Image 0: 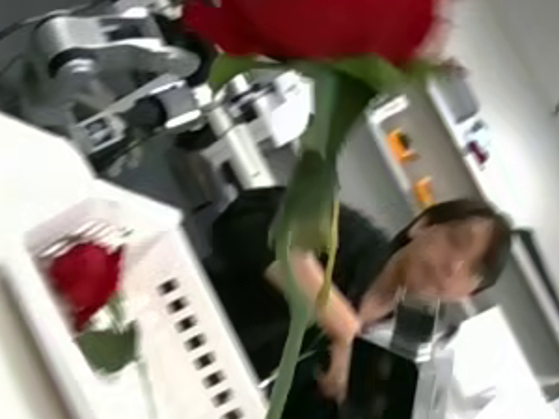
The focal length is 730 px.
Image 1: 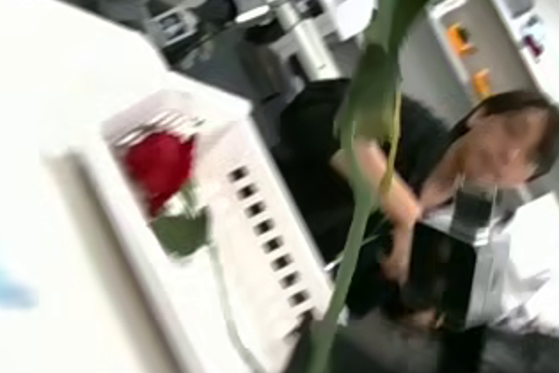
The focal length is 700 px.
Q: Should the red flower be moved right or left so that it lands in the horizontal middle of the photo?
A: Right.
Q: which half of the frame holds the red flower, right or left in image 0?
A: Left.
